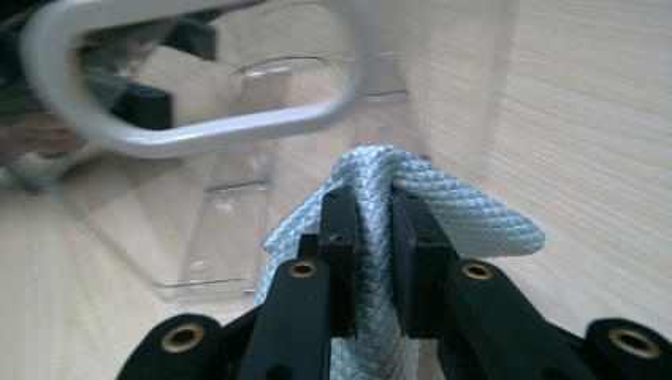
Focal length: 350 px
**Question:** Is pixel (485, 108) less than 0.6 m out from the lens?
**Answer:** yes

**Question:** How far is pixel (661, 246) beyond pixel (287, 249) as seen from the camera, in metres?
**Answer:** 0.04 m

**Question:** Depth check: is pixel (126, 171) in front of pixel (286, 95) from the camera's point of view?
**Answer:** yes

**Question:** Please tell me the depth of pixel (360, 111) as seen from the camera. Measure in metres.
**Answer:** 0.27 m

